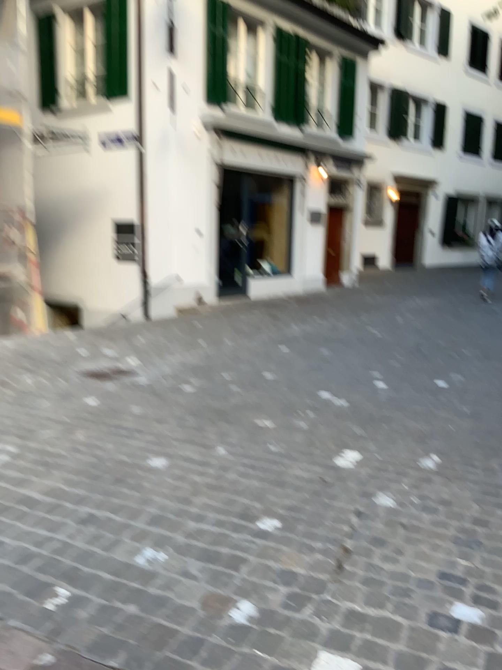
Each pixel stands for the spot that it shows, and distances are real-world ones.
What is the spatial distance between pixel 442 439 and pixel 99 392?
2526 millimetres

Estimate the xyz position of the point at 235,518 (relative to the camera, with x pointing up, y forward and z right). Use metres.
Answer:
(-0.81, 2.36, -0.06)

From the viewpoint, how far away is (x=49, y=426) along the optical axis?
11.5 feet

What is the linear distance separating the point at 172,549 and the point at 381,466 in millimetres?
1279

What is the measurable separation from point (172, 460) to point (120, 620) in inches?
49.0

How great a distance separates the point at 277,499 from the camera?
253 centimetres

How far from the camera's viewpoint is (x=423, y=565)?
2027mm

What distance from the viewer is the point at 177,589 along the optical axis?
1.89 meters

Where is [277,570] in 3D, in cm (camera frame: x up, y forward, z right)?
(-86, 199, 10)

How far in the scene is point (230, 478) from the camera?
2.75 metres

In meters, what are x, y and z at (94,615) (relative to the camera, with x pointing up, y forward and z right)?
(-0.91, 1.77, -0.49)

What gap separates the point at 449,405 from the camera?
13.4 ft

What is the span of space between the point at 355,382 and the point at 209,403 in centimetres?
135

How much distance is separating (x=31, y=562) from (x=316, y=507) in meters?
1.17

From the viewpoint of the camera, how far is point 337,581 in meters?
1.93

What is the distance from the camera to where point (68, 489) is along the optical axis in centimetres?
262

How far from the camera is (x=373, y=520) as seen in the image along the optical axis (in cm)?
235
